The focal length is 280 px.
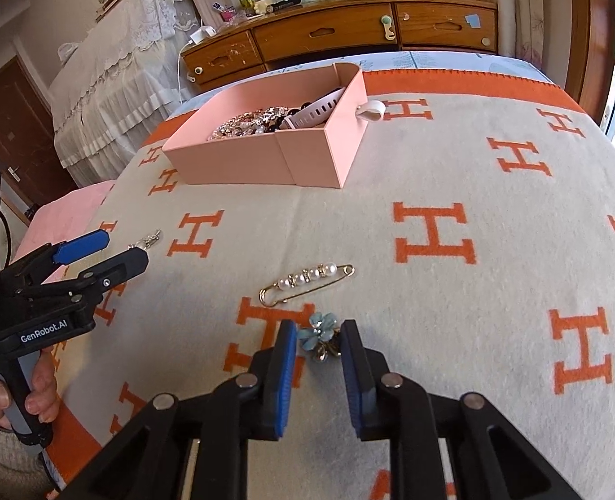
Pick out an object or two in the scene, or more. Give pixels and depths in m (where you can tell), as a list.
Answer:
- rings [148, 240]
- pearl pin [308, 281]: 0.151 m
- blue flower brooch [320, 335]: 0.125 m

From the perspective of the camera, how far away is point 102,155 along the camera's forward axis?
1.268 metres

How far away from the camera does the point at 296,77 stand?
0.246 m

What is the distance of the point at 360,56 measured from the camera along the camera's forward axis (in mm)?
358

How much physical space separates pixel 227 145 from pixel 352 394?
0.182 metres

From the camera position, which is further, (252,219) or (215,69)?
(215,69)

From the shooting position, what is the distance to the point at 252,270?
16.9 centimetres

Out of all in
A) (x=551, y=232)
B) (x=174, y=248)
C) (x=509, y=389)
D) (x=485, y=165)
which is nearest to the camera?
(x=509, y=389)

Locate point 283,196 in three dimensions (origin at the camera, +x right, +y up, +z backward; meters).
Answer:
(-0.018, 0.039, -0.199)

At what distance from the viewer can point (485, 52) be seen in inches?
22.59

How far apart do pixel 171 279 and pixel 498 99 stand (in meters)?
0.353

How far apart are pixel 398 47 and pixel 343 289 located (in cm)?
92.3

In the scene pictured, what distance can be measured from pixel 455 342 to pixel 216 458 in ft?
0.363

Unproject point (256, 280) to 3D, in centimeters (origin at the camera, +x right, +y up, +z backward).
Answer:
(-3.1, -1.8, -16.3)

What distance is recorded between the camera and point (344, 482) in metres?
0.087

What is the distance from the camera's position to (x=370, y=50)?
0.741 meters

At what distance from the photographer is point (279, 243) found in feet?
0.574

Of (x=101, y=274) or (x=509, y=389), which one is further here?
(x=101, y=274)
